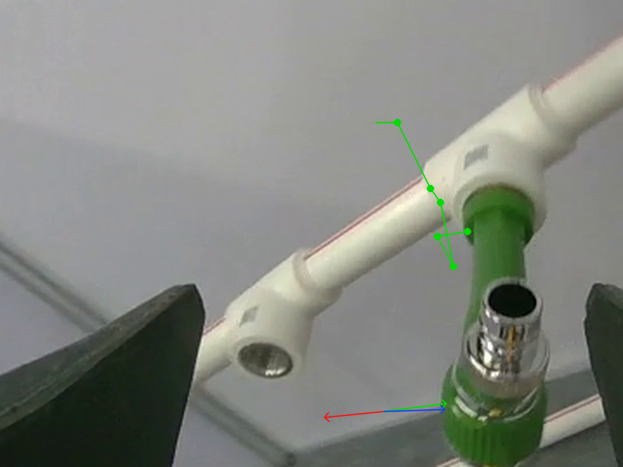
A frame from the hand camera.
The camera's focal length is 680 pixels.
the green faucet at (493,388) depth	18.1cm.
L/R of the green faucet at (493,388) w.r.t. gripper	Right.
